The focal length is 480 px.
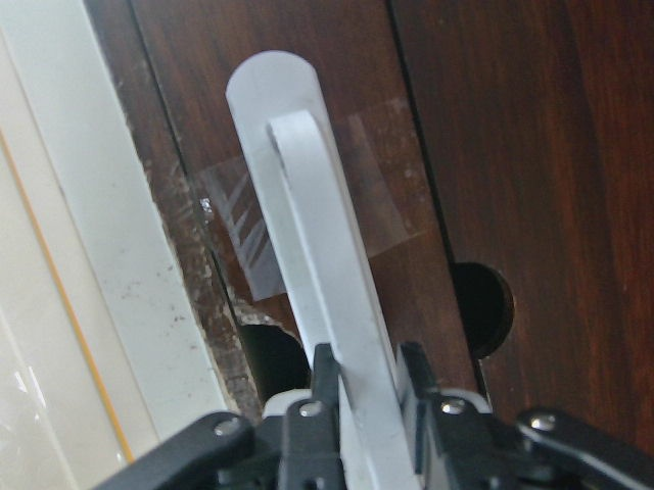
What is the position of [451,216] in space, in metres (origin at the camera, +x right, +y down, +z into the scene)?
(0.042, -0.010, 0.173)

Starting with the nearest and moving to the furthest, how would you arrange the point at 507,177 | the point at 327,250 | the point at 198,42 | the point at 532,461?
the point at 532,461
the point at 327,250
the point at 198,42
the point at 507,177

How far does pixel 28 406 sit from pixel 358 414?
11.9cm

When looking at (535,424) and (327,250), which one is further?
(327,250)

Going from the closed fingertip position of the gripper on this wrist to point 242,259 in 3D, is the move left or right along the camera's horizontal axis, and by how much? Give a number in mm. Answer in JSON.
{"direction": "left", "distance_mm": 43}

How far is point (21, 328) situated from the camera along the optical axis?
16.4cm

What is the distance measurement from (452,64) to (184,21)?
89 mm

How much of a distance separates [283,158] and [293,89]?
3.6 cm

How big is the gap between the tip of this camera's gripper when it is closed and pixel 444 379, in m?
0.04

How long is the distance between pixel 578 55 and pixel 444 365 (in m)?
0.12

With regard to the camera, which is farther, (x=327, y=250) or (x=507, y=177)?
(x=507, y=177)

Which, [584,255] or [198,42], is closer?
[198,42]

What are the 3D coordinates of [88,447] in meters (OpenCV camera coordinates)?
(-0.089, 0.074, 0.172)

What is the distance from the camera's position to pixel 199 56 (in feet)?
0.50

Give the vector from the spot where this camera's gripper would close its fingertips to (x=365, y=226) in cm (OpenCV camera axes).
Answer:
(-0.1, -4.5, 1.0)

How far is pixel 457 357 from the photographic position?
180mm

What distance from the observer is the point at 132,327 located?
16.8 centimetres

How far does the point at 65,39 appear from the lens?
0.15 metres

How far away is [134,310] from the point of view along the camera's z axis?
0.548ft

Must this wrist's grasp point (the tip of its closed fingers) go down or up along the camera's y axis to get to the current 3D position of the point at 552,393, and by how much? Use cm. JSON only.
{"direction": "down", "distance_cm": 2.0}

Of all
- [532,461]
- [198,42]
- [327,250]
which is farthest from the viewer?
[198,42]

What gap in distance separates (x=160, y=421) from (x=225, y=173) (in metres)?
0.09

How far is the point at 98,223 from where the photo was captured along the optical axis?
161mm

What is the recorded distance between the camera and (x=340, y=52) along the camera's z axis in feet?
0.52

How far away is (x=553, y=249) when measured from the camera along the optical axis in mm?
179

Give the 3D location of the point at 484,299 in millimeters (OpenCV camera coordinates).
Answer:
(56, 21, 180)

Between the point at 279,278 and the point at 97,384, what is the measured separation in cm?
7.5
